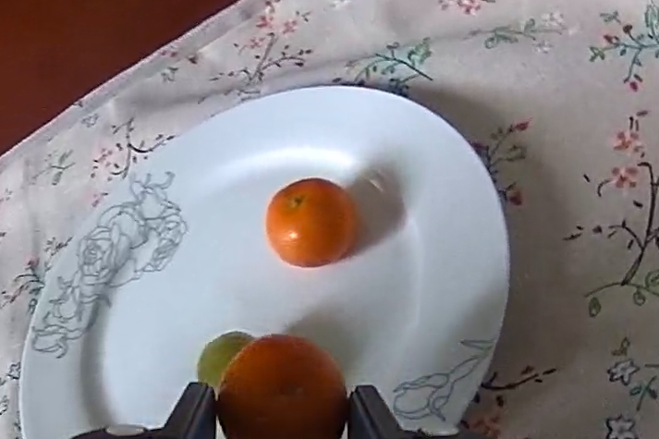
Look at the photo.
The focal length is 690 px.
Swinging the camera right or left: which one points it more away from the white plate at [171, 265]?
=> right
Moving sideways at a steady speed, the white plate at [171, 265] would exit the picture slowest by heading which way, right or left?
=> right
